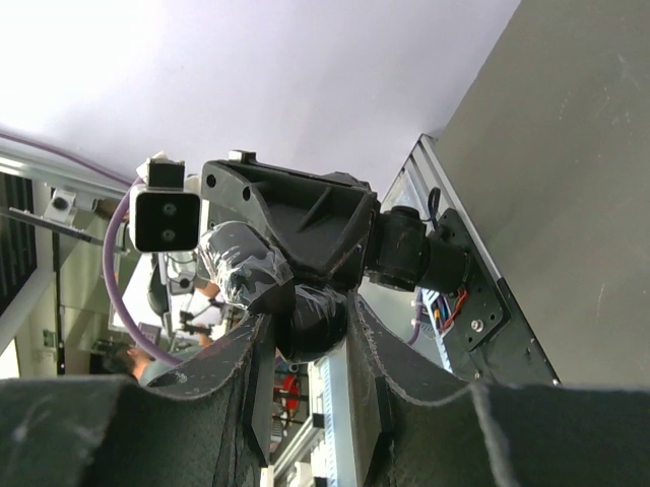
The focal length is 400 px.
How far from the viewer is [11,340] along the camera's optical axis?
3.881 meters

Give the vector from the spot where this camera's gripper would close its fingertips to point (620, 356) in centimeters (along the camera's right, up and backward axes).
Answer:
(22.6, -6.3, -14.7)

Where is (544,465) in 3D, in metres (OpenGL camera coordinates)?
(0.017, -0.017, -0.031)

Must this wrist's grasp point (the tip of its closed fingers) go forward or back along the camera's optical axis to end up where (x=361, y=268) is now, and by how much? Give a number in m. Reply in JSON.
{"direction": "forward", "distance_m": 0.070}

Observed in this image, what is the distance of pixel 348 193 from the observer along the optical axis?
0.210 m

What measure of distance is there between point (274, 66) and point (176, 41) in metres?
0.147

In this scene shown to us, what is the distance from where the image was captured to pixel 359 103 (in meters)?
0.662

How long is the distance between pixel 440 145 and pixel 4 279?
14.991ft

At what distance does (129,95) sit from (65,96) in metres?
0.101

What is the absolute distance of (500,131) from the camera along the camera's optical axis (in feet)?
1.651

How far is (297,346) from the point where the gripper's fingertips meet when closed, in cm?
2.5

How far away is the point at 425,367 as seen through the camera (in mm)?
82

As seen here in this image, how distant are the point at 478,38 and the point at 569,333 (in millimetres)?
468

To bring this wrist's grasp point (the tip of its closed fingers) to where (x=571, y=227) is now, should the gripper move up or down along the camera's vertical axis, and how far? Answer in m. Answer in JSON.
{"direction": "up", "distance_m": 0.038}

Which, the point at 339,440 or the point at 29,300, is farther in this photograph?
the point at 29,300

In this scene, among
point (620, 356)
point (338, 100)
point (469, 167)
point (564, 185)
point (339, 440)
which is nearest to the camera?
point (620, 356)

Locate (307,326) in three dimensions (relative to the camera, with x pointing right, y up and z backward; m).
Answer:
(-0.006, -0.026, -0.129)

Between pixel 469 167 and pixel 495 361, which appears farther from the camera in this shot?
pixel 469 167

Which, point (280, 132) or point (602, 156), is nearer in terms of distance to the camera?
point (602, 156)

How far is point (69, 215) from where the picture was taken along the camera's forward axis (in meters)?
0.728

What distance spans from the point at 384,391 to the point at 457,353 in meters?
0.438

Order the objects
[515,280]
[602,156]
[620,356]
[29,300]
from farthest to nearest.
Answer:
[29,300] → [515,280] → [602,156] → [620,356]

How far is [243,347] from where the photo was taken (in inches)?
3.64

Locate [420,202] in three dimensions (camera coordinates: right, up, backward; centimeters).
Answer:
(15.8, 7.3, -65.5)

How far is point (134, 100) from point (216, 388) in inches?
27.29

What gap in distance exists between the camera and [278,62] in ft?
2.003

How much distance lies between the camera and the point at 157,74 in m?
0.613
